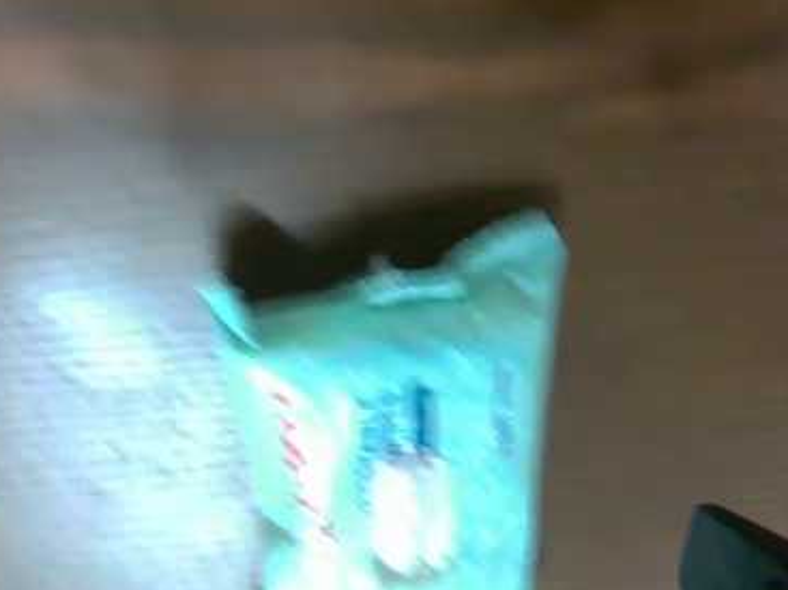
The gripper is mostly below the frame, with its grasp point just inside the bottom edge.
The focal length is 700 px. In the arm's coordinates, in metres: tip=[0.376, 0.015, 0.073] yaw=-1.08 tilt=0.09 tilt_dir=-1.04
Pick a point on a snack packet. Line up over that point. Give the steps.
Snack packet: pixel (387, 372)
Spot straight below the gripper: (282, 386)
Offset right in the image ≈ 0.022 m
Offset up in the image ≈ 0.003 m
Image right, in the arm's axes = (cos(yaw), sin(yaw)) = (cos(-1.08), sin(-1.08)) = (0.471, -0.882)
Image up, in the arm's axes = (-sin(yaw), cos(yaw)) = (0.882, 0.471)
Move = offset right · image right + offset up · image up = 0.022 · (0.471, -0.882) + 0.003 · (0.882, 0.471) = (0.013, -0.018) m
New position = tip + move = (0.376, 0.015) + (0.013, -0.018) = (0.389, -0.003) m
Length of the move = √(0.013² + (-0.018)²) = 0.022 m
Lined up before moving (within 0.02 m)? 0.022 ≥ 0.02, so no
